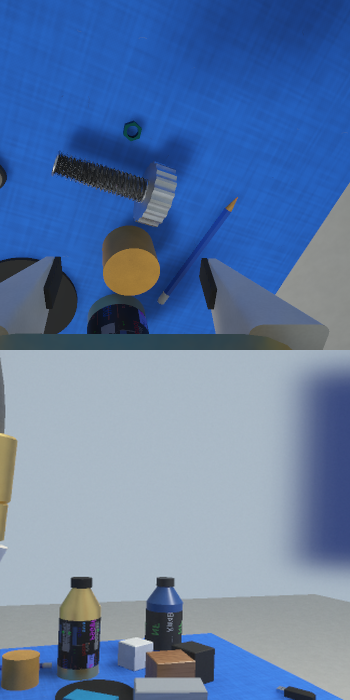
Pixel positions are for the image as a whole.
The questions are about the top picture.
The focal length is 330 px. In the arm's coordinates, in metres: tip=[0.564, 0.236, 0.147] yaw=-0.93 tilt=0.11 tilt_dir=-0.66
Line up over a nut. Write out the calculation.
Nut: pixel (136, 135)
Where the gripper would land: (117, 182)
Offset right in the image: about 0.016 m
Offset up in the image: about 0.029 m
Image right, in the arm's axes = (cos(yaw), sin(yaw)) = (cos(-0.93), sin(-0.93)) = (0.598, -0.802)
Image up, in the arm's axes = (-sin(yaw), cos(yaw)) = (0.802, 0.598)
Move = offset right * image right + offset up * image up = 0.016 * (0.598, -0.802) + 0.029 * (0.802, 0.598) = (0.033, 0.005) m
Target = tip + move = (0.564, 0.236) + (0.033, 0.005) = (0.597, 0.241) m
Length of the move = sqrt(0.033^2 + 0.005^2) = 0.033 m
Lined up before moving (within 0.02 m)? 0.033 >= 0.02, so no
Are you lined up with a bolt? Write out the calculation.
Bolt: pixel (142, 190)
Where the gripper would land: (117, 182)
Offset right in the image: about 0.018 m
Offset up in the image: about -0.006 m
Image right, in the arm's axes = (cos(yaw), sin(yaw)) = (cos(-0.93), sin(-0.93)) = (0.598, -0.802)
Image up, in the arm's axes = (-sin(yaw), cos(yaw)) = (0.802, 0.598)
Move = offset right * image right + offset up * image up = 0.018 * (0.598, -0.802) + (-0.006) * (0.802, 0.598) = (0.006, -0.018) m
Target = tip + move = (0.564, 0.236) + (0.006, -0.018) = (0.570, 0.218) m
Length of the move = sqrt(0.006^2 + (-0.018)^2) = 0.019 m
Lined up (within 0.02 m)? 0.019 < 0.02, so yes
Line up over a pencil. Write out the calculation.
Pencil: pixel (196, 252)
Where the gripper would land: (117, 182)
Offset right in the image: about 0.073 m
Offset up in the image: about -0.077 m
Image right, in the arm's axes = (cos(yaw), sin(yaw)) = (cos(-0.93), sin(-0.93)) = (0.598, -0.802)
Image up, in the arm's axes = (-sin(yaw), cos(yaw)) = (0.802, 0.598)
Move = offset right * image right + offset up * image up = 0.073 * (0.598, -0.802) + (-0.077) * (0.802, 0.598) = (-0.018, -0.105) m
Target = tip + move = (0.564, 0.236) + (-0.018, -0.105) = (0.546, 0.131) m
Length of the move = sqrt((-0.018)^2 + (-0.105)^2) = 0.107 m
Lined up before moving (within 0.02 m)? 0.107 >= 0.02, so no
